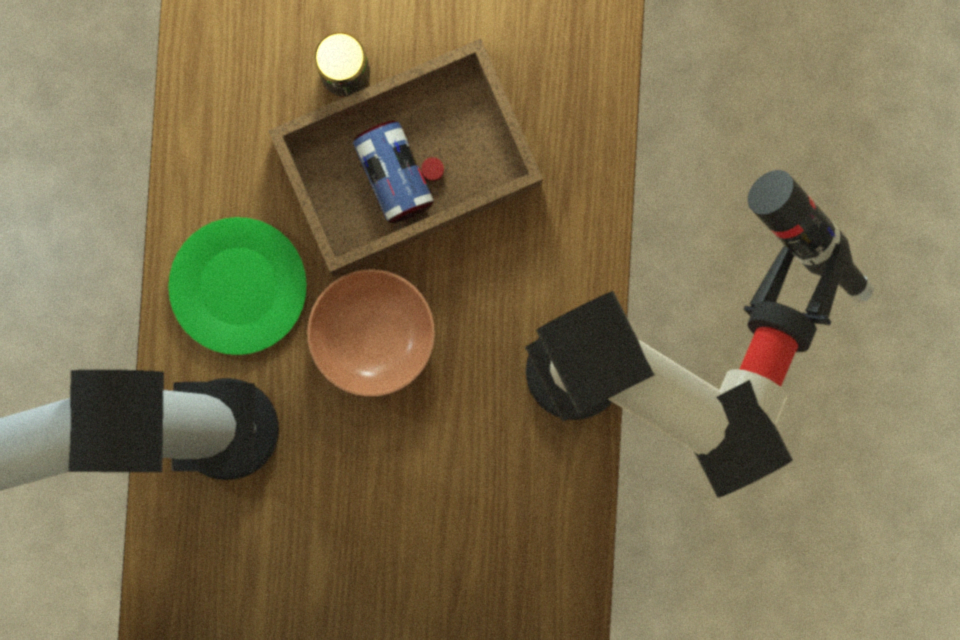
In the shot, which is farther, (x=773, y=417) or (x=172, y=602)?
(x=172, y=602)

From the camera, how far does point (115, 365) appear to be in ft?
12.991

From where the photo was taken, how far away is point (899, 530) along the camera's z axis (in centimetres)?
393.9

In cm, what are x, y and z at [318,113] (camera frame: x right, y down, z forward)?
(-20.9, -26.7, 300.9)

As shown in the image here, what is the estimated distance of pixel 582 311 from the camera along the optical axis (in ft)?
8.407

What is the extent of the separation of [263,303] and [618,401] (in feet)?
2.109

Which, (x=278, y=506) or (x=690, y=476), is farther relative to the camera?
(x=690, y=476)

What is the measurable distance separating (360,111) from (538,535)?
0.607 meters

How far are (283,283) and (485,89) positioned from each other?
371mm

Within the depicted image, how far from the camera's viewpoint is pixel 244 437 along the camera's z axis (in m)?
2.856

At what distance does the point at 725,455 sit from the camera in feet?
8.657

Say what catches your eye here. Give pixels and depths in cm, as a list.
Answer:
- bottle (804, 229): 269.5 cm

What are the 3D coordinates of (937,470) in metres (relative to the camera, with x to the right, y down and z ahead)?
(0.776, 0.255, 3.945)

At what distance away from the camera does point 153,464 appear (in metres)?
2.505

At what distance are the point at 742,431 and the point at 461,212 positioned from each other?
0.554 m

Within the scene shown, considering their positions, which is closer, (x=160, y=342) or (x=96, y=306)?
(x=160, y=342)

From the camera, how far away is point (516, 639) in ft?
9.977

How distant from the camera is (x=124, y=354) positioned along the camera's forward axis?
12.995 feet
